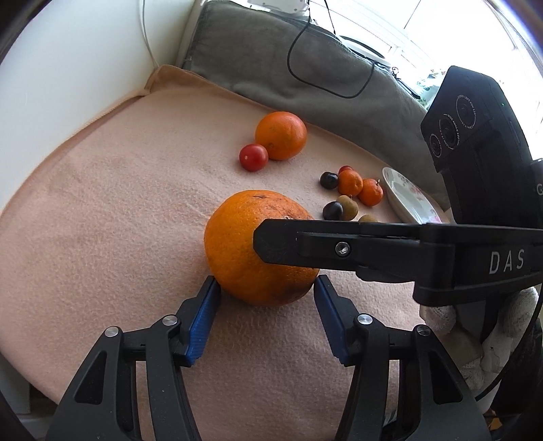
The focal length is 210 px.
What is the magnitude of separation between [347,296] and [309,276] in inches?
2.92

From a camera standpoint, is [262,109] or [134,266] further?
[262,109]

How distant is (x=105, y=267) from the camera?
97mm

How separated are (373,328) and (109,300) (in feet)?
0.434

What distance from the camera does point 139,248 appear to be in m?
0.115

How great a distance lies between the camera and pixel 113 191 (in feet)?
0.425

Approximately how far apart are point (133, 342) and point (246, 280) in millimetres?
59

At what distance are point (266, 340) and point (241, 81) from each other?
0.391 m

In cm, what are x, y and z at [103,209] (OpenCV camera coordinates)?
(-12.0, -1.2, 11.7)

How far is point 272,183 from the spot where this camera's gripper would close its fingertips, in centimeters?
11.7

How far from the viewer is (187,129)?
21.9 centimetres

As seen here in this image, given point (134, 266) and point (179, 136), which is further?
point (179, 136)

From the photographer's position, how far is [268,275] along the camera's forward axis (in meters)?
0.093

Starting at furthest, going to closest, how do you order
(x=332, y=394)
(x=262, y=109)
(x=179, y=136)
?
1. (x=262, y=109)
2. (x=179, y=136)
3. (x=332, y=394)

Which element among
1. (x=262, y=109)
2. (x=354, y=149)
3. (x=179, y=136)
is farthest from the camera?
(x=354, y=149)

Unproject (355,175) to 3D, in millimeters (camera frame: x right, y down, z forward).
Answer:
(111, -64, 244)

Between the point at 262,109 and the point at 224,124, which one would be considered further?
the point at 262,109

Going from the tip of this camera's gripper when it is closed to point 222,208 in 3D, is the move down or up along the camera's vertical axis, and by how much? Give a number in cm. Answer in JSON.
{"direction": "up", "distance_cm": 4.4}

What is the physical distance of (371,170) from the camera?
0.356 m

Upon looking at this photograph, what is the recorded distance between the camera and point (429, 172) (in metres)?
0.401

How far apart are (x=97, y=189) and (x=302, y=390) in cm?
20.6

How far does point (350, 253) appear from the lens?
0.205 feet

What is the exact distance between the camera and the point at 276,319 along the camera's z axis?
0.123 meters

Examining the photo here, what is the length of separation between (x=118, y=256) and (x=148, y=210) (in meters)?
0.043

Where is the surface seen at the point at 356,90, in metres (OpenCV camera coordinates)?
(0.160, -0.244, 0.293)

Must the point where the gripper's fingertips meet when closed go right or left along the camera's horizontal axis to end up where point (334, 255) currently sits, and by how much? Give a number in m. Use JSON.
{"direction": "right", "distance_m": 0.022}

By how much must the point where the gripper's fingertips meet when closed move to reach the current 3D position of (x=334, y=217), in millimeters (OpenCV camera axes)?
(67, -43, 70)
